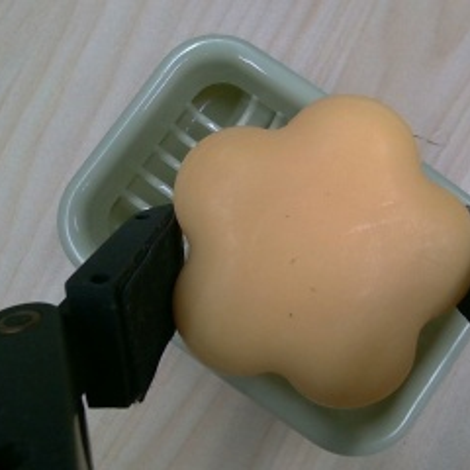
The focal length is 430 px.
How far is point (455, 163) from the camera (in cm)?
15.9
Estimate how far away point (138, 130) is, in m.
0.130
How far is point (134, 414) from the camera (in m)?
0.150
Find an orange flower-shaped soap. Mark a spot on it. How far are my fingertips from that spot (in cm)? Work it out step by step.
Where the fingertips would meet: at (331, 242), depth ≈ 11.2 cm
Orange flower-shaped soap: at (331, 259), depth ≈ 8.0 cm
Ahead = object depth − fingertip depth = 8.0 − 11.2 = -3.2 cm
Right of the fingertips ≈ -0.3 cm
Down from the fingertips ≈ 0.3 cm
Total distance = √(ahead² + right² + down²) = √((-3.2)² + (-0.3)² + 0.3²) = 3.2 cm
